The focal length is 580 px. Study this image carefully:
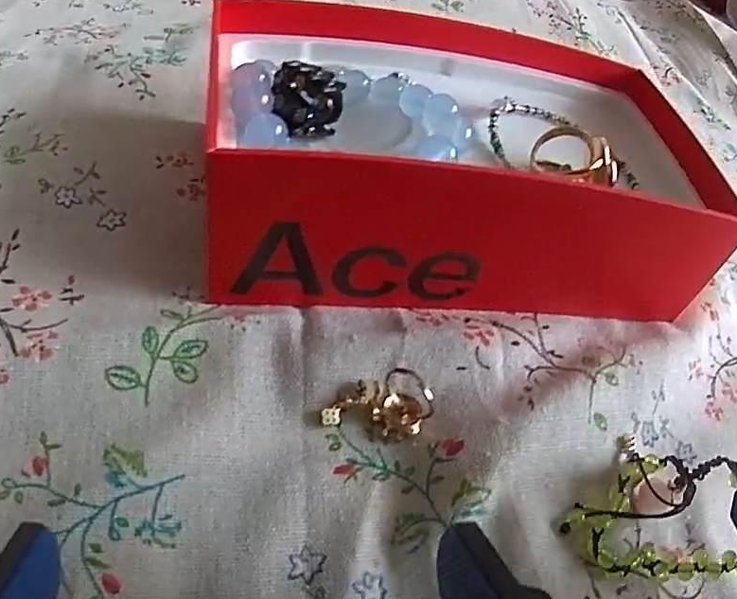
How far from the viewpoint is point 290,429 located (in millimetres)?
147

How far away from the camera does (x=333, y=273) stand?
163 mm

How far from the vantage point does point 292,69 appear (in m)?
0.160

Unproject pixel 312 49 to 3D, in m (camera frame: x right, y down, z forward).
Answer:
(-0.016, -0.089, 0.193)

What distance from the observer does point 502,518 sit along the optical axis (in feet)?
0.460

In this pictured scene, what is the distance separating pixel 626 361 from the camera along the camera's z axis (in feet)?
0.597

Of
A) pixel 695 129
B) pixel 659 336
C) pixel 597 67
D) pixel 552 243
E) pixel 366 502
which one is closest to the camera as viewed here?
pixel 366 502

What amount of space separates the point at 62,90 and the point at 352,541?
0.675 feet

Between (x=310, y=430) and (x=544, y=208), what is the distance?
0.086m

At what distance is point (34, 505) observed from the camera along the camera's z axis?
113 mm

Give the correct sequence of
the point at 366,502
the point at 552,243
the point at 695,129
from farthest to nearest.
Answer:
the point at 695,129 → the point at 552,243 → the point at 366,502

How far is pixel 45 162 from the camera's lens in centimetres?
17.9

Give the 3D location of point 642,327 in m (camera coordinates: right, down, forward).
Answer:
(0.105, 0.007, 0.204)

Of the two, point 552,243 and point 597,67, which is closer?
point 552,243

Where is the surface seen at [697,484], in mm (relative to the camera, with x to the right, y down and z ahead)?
(115, 56, 169)

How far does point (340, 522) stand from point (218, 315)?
0.067 meters

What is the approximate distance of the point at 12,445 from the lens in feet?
0.396

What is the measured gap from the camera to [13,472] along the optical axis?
11.6 centimetres

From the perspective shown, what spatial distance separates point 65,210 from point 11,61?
118 millimetres

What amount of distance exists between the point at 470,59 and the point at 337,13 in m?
0.053

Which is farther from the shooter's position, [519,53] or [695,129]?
[695,129]

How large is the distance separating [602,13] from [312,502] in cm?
47.7

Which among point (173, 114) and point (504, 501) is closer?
point (504, 501)
